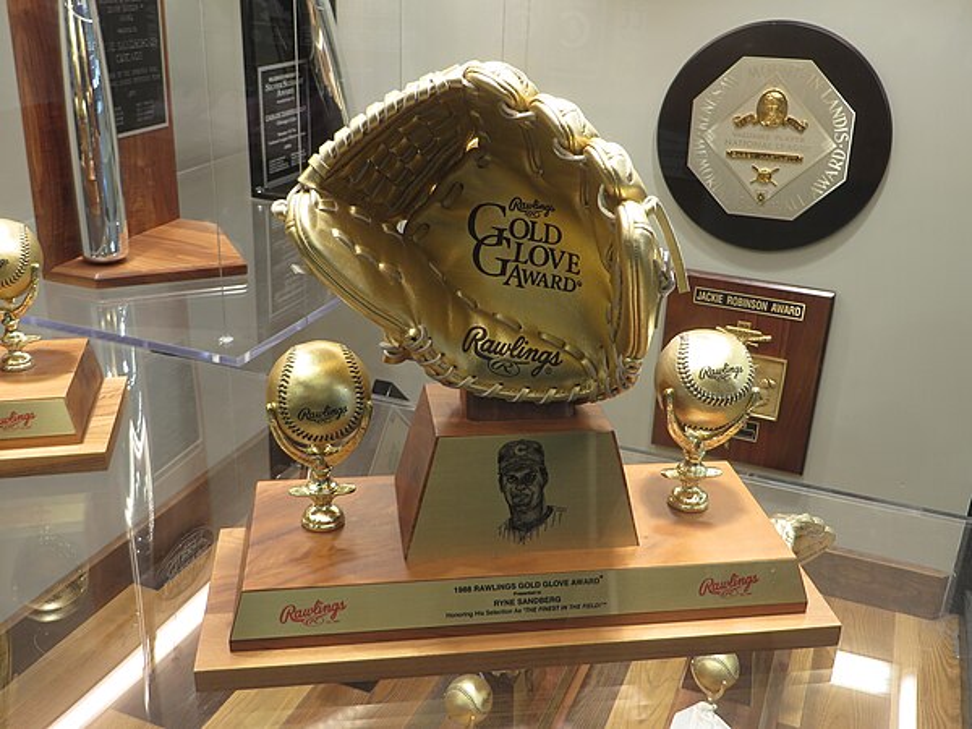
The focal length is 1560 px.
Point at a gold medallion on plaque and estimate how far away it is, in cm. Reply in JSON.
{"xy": [770, 138], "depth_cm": 159.2}
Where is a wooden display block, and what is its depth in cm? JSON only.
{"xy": [481, 645], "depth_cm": 113.8}
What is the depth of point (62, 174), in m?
1.573
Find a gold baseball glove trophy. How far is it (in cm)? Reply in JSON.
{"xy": [528, 363], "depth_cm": 111.8}
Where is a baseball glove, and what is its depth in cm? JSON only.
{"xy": [488, 237], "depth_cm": 111.3}
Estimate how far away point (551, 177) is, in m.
1.084
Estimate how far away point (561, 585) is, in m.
1.143
